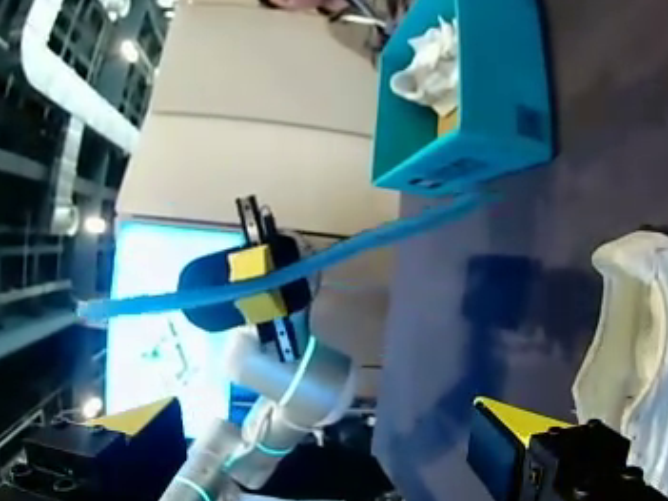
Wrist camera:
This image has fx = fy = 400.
camera-to-spot at x=157, y=82 distance ... 207 cm.
dist the spot at x=54, y=334 to the spot at x=67, y=244 ... 148 cm.
the spot at x=427, y=206 / the spot at x=183, y=136 distance ... 168 cm.
